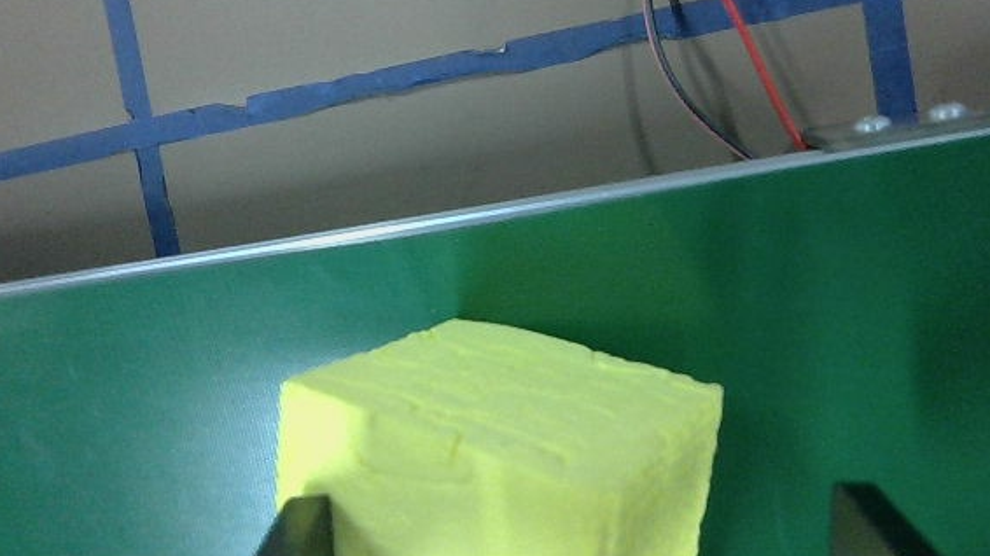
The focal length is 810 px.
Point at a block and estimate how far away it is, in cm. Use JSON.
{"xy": [495, 492], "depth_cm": 12.4}
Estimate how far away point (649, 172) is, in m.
0.240
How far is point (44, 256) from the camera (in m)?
0.294
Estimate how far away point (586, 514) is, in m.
0.118
